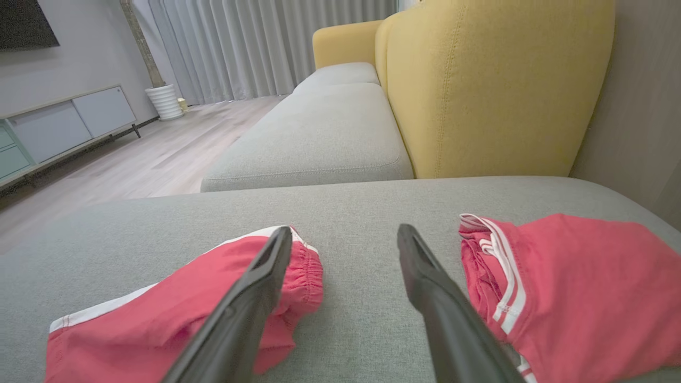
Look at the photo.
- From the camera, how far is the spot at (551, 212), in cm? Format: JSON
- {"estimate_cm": 34}
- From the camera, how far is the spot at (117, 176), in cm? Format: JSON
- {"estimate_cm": 177}
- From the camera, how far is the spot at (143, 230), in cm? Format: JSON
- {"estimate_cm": 41}
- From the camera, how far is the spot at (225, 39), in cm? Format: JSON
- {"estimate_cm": 337}
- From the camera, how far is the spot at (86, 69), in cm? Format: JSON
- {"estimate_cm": 239}
